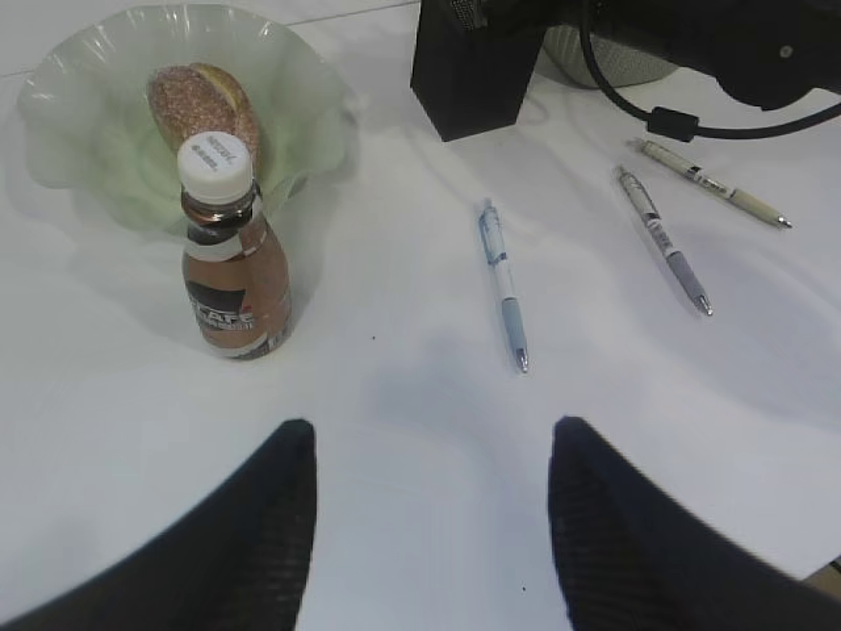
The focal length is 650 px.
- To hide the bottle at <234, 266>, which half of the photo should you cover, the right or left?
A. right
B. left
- B.
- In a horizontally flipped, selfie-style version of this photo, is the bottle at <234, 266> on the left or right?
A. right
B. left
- A.
